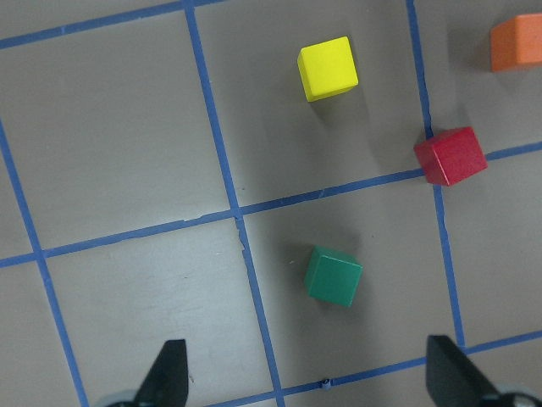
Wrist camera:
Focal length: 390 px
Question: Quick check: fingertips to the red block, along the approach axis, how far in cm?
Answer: 26.8 cm

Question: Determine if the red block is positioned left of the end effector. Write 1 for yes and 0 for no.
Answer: 0

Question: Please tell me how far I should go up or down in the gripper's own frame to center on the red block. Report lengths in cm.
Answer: 8.1 cm up

